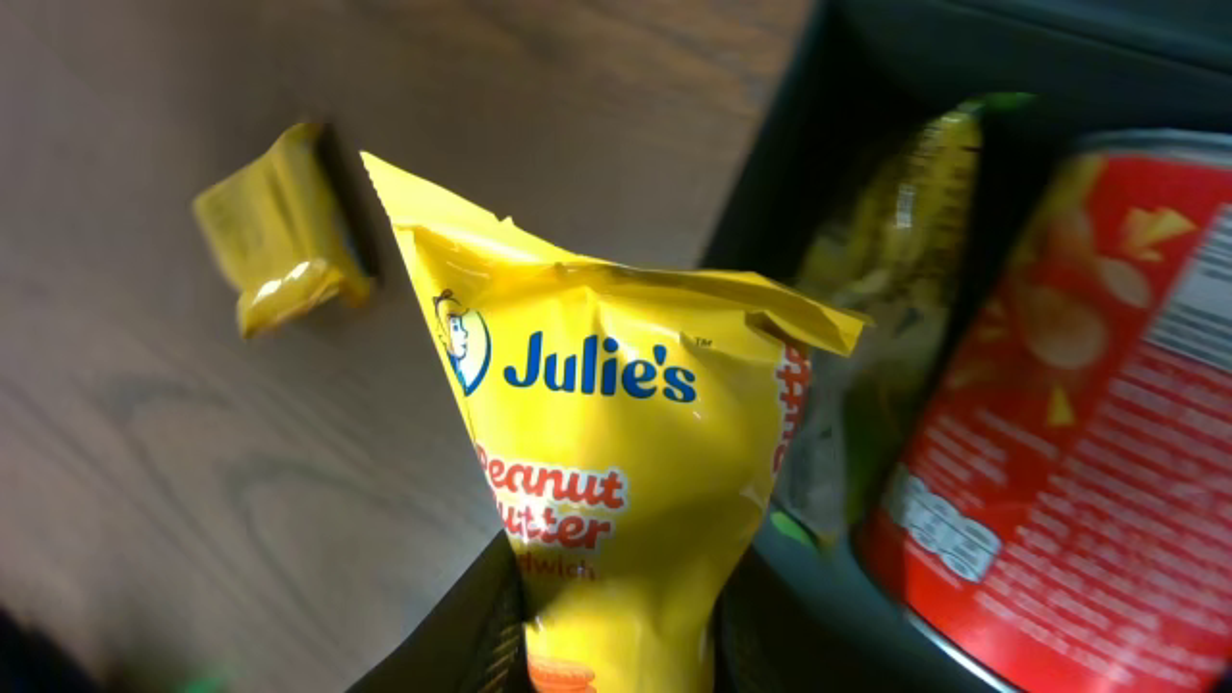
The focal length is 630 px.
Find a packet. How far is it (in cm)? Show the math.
Location: (272, 222)
Edges: (255, 162), (303, 311)
Apparent size = sqrt((303 - 255)**2 + (311 - 162)**2) = 157 px
Physical size ~ 5.9 cm
Distance from the camera = focal length * physical size / apparent size = 630 * 5.9 / 157 = 23.7 cm
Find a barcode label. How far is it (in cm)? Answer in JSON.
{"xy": [1190, 330], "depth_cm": 10.0}
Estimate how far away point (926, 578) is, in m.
0.123
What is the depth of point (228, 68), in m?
0.276
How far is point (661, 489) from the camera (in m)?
0.072
